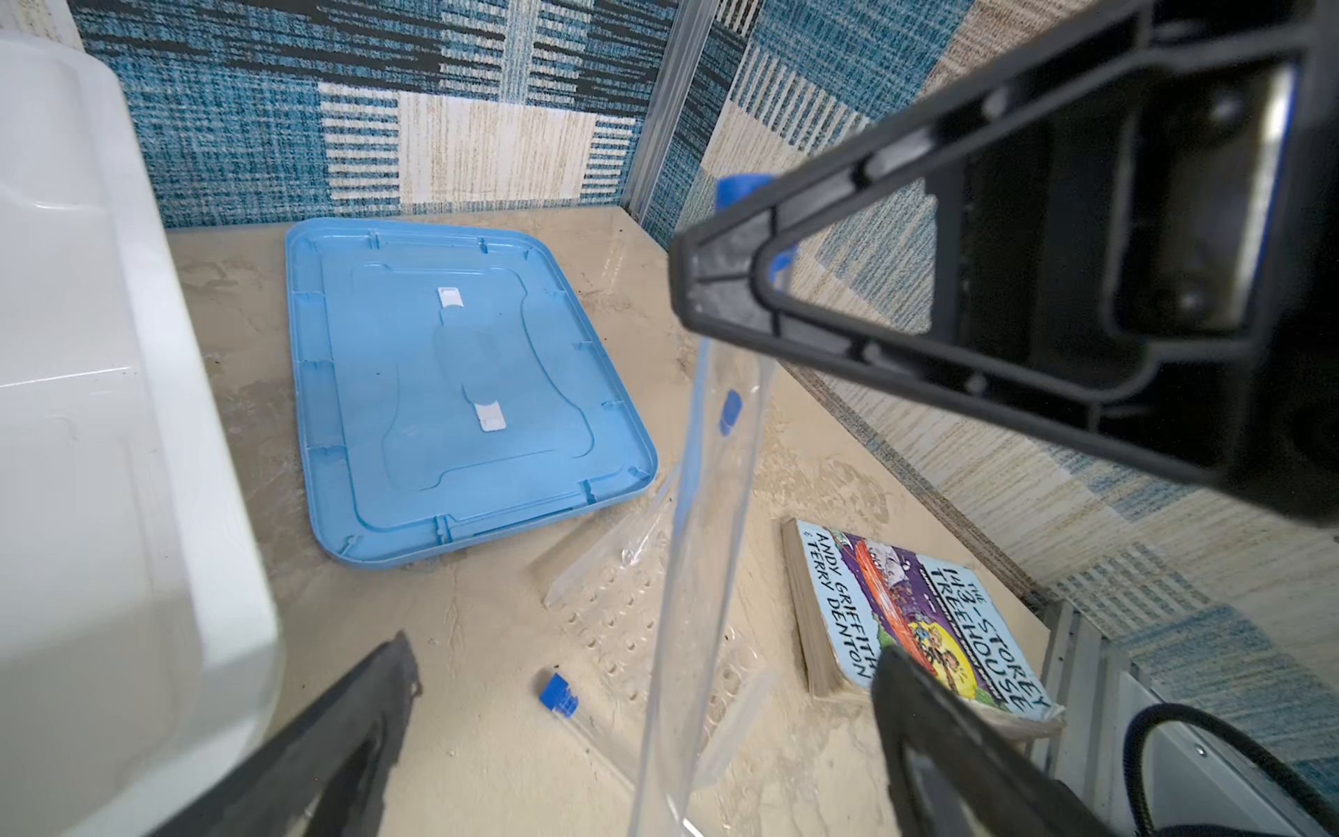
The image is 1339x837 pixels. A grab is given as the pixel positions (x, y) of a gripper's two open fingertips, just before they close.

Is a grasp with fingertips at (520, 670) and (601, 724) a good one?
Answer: Yes

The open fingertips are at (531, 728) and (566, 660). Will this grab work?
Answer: Yes

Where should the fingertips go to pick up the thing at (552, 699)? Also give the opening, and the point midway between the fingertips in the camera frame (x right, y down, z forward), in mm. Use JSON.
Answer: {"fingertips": [[531, 753], [577, 648]], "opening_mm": 56, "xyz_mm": [-50, 159, 272]}

